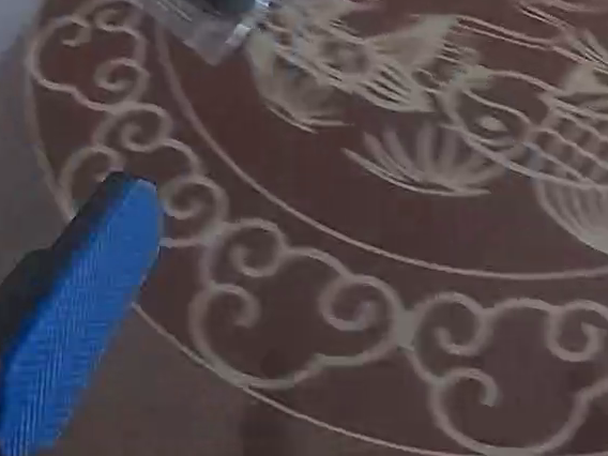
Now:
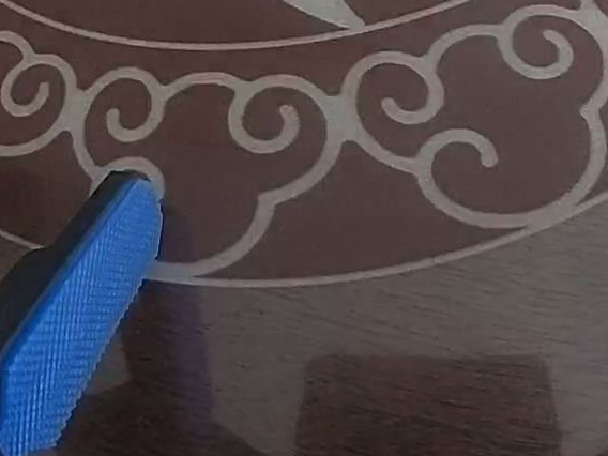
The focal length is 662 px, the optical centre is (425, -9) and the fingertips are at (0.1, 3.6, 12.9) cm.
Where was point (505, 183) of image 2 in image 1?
out of view
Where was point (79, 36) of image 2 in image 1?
[393, 260]
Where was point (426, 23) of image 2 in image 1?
out of view
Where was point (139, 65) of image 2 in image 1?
[459, 290]
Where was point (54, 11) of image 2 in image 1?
[360, 233]
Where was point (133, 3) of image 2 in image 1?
[441, 233]
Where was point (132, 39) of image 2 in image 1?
[446, 266]
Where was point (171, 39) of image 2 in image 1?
[484, 268]
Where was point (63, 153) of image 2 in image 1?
[400, 365]
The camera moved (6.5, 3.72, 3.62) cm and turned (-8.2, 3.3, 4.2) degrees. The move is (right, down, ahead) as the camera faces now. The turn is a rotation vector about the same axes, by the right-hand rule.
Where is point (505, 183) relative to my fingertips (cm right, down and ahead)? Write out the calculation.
Same point in image 1: out of view, so can't triangulate
Estimated depth ≈ 11.6 cm
Right of the camera ≈ 1.5 cm
Down from the camera ≈ 3.5 cm
From the fingertips = (right, down, depth) - fingertips = (1.5, 3.5, 11.6) - (0.1, 3.6, 12.9) = (1.4, -0.1, -1.3) cm
Between the fingers? yes
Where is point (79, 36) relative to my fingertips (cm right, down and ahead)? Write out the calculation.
Same point in image 1: (393, 260)
Lens distortion: too large to triangulate
Estimated depth ≈ 13.5 cm
Right of the camera ≈ -7.8 cm
Down from the camera ≈ 1.0 cm
From the fingertips = (right, down, depth) - fingertips = (-7.8, 1.0, 13.5) - (0.1, 3.6, 12.9) = (-7.9, -2.6, 0.6) cm
Between the fingers? no
